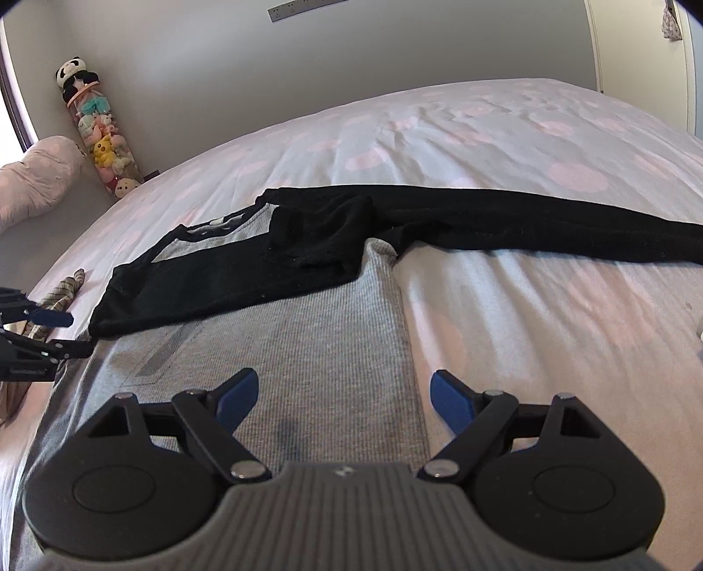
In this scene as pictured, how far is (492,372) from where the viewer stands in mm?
157

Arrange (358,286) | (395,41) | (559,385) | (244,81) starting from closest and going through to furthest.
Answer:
(559,385) → (358,286) → (395,41) → (244,81)

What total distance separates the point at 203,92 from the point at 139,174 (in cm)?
74.6

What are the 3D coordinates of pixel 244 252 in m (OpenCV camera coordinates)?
(-0.098, -0.042, 0.309)

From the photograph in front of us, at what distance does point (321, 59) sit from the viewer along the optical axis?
1437 mm

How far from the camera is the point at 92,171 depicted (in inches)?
63.69

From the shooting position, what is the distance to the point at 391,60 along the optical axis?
1421mm

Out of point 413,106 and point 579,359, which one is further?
point 413,106

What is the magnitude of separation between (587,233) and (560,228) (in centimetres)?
2.3

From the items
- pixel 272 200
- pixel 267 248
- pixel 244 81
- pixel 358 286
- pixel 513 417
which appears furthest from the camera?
pixel 244 81

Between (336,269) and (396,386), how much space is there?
116 mm

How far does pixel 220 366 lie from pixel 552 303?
8.79 inches

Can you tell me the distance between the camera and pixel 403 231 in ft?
0.822

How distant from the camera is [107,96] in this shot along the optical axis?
4.761ft

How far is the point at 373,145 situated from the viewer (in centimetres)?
48.1

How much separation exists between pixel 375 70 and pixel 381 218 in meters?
1.649

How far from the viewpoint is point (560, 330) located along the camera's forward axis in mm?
160

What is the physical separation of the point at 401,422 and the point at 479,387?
4.4 centimetres

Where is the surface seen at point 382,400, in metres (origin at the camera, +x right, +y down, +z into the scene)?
(0.019, 0.054, 0.163)

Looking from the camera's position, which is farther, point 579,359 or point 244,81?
point 244,81

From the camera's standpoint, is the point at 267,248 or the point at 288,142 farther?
the point at 288,142

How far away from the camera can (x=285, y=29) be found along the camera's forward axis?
132.7 centimetres

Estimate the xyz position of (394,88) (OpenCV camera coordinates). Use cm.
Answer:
(26.4, -112.2, 151.6)
